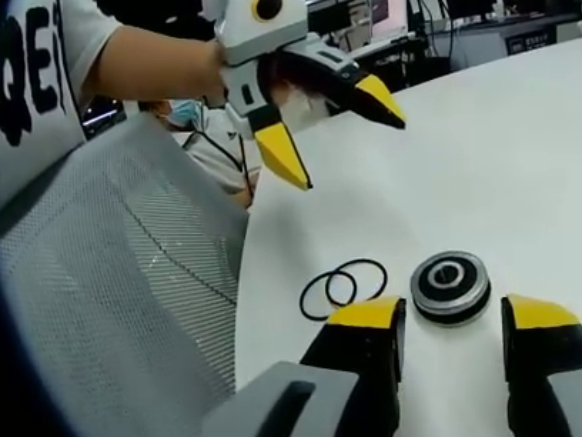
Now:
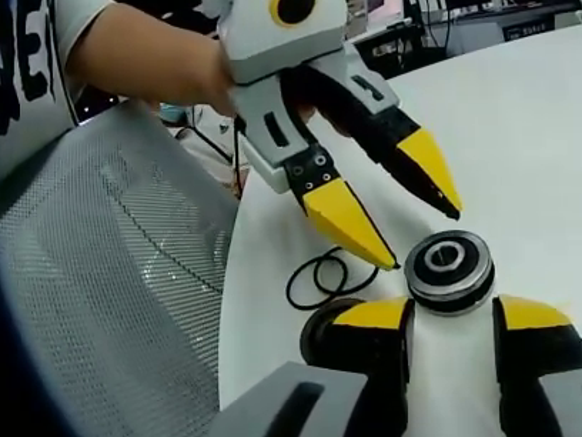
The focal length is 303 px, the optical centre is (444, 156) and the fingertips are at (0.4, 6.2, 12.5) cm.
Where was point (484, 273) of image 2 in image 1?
[481, 290]
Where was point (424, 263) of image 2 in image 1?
[427, 280]
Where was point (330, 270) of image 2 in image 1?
[340, 284]
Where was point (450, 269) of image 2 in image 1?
[451, 286]
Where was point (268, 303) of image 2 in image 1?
[282, 314]
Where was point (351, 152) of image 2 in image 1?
[355, 161]
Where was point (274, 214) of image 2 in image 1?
[285, 227]
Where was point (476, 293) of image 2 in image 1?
[474, 307]
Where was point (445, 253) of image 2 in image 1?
[447, 272]
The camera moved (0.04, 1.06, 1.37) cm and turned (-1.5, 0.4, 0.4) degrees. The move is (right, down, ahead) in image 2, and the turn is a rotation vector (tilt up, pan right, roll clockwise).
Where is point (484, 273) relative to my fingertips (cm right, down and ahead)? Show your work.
Match in image 1: (481, 290)
Lens distortion: small
With the camera's turn undone = (481, 290) rotated by (1.5, -0.4, -0.4) degrees = (479, 280)
Disparity in y = 280 − 273 = 7 px, too small to triangulate
Estimated depth ≈ 13.1 cm
Right of the camera ≈ 1.8 cm
Down from the camera ≈ 5.4 cm
From the fingertips = (right, down, depth) − fingertips = (1.8, 5.4, 13.1) − (0.4, 6.2, 12.5) = (1.4, -0.8, 0.6) cm
If I closed now, would that point be between the fingertips? maybe
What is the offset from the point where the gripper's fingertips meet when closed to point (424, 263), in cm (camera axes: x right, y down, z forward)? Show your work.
Match in image 1: (427, 280)
Lens distortion: small
With the camera's turn undone = (427, 280) rotated by (1.5, -0.4, -0.4) degrees = (426, 271)
Disparity in y = 271 − 263 = 8 px, too small to triangulate
Estimated depth ≈ 14.1 cm
Right of the camera ≈ -1.0 cm
Down from the camera ≈ 5.2 cm
From the fingertips = (right, down, depth) − fingertips = (-1.0, 5.2, 14.1) − (0.4, 6.2, 12.5) = (-1.4, -1.0, 1.6) cm
If I closed now, would that point be between the fingertips? no
